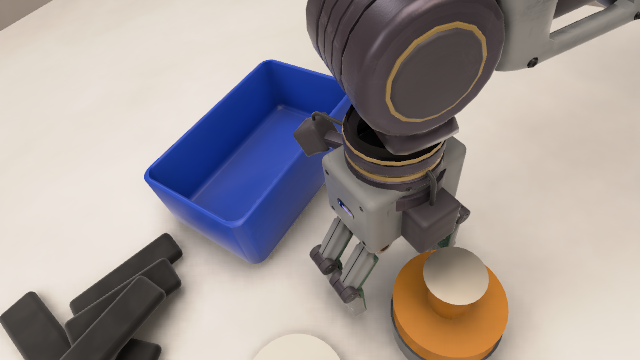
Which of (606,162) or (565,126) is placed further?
(565,126)

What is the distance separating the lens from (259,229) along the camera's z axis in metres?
0.379

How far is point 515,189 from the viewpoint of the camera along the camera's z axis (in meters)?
0.424

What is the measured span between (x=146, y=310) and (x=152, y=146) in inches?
10.44

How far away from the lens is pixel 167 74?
662mm

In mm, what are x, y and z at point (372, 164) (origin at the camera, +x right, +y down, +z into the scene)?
(30, -9, 226)

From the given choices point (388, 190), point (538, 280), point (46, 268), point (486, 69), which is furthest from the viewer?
point (46, 268)

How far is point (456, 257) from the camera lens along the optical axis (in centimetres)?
28.1

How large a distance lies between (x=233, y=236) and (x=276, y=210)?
1.99 inches

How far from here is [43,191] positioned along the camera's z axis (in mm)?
534

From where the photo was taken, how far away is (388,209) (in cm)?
24.3

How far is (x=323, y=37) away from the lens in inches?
7.35

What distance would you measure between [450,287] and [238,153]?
0.332 meters

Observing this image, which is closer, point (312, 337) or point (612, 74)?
point (312, 337)

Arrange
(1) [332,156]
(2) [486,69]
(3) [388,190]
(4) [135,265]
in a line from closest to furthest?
(2) [486,69] → (3) [388,190] → (1) [332,156] → (4) [135,265]

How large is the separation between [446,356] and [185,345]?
237 millimetres

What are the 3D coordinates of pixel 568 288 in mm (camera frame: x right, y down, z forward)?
(222, 97, 353)

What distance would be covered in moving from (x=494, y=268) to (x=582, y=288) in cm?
7.3

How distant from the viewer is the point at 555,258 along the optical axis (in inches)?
14.63

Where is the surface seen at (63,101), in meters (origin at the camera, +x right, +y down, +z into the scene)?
(-0.428, -0.131, 0.660)

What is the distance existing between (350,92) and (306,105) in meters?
0.361

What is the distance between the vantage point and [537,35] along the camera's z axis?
18.0cm

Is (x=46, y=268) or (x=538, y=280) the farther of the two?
(x=46, y=268)
